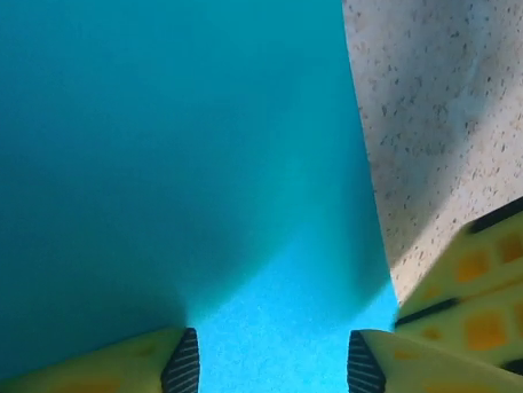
<question>Camera frame question: should the TCP go up or down to point at the sheet at (x=129, y=117)?</question>
<answer>up</answer>
<question>Do we move right or left to line up with the sheet at (x=129, y=117)?</question>
<answer>left</answer>
